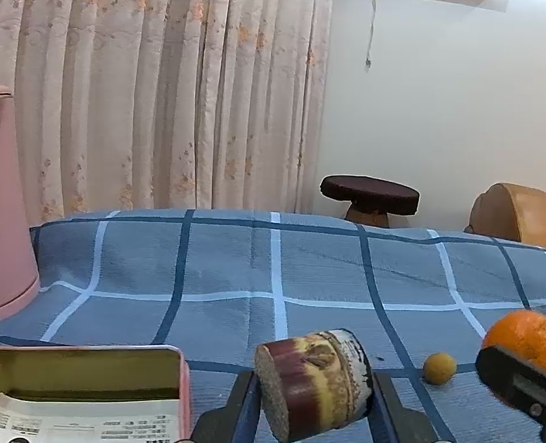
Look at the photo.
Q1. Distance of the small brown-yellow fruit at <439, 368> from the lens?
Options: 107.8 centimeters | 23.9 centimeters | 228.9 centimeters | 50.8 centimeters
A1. 23.9 centimeters

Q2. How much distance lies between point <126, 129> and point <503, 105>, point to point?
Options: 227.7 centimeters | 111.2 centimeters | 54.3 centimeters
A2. 227.7 centimeters

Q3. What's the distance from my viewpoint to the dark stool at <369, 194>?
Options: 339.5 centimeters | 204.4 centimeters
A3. 204.4 centimeters

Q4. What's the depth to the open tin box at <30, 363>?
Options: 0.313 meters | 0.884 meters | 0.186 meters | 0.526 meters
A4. 0.186 meters

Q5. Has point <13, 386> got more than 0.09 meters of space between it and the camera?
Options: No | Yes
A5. Yes

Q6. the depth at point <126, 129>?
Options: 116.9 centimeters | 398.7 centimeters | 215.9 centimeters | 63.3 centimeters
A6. 116.9 centimeters

